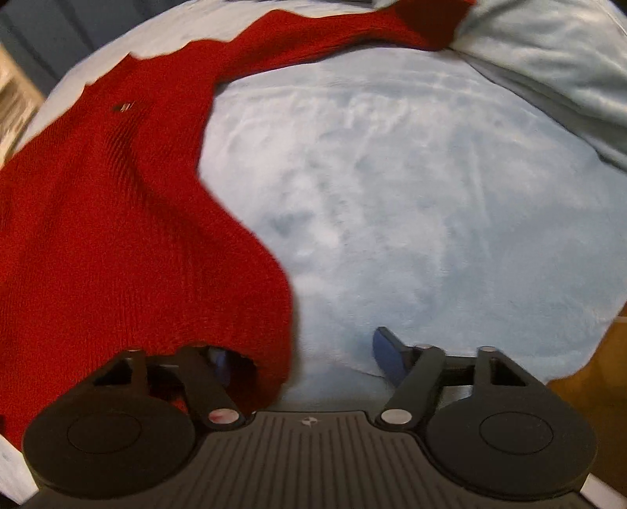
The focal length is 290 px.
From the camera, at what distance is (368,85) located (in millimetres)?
250

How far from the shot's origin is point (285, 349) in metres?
0.152

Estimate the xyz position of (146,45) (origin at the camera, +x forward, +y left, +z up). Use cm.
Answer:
(54.8, 46.5, 60.4)

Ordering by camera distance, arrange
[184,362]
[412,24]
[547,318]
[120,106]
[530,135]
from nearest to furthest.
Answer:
1. [184,362]
2. [547,318]
3. [530,135]
4. [412,24]
5. [120,106]

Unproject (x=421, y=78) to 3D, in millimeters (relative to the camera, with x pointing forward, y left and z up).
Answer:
(247, -112, 191)

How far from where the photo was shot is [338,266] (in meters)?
0.172

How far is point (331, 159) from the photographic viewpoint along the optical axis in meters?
0.210

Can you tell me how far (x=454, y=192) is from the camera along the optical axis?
18.2 cm

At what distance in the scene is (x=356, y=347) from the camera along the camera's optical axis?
0.150 metres

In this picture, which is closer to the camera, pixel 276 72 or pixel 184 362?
pixel 184 362

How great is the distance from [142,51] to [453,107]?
76.3 cm

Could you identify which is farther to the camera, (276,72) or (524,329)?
(276,72)

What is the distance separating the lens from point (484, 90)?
229 mm

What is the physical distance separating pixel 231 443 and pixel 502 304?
0.161 m

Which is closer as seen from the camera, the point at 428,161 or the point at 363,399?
the point at 363,399

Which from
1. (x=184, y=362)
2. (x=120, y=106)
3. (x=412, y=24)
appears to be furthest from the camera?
(x=120, y=106)

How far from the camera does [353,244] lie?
17.7cm

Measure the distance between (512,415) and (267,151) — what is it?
23.1 centimetres

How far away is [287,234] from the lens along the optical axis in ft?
0.614

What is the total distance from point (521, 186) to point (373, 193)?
0.118 m

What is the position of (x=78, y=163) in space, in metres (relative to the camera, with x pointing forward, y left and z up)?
(0.266, 0.295, 0.124)

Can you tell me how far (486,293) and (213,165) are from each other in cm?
22.5

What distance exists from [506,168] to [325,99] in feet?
0.567
